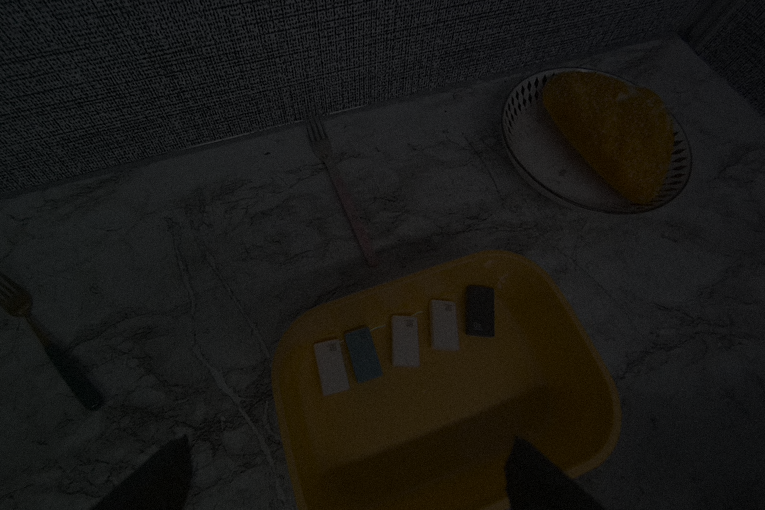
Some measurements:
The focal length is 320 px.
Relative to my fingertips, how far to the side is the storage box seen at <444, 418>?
9.1 centimetres to the right
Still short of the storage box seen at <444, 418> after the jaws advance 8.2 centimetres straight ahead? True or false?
true
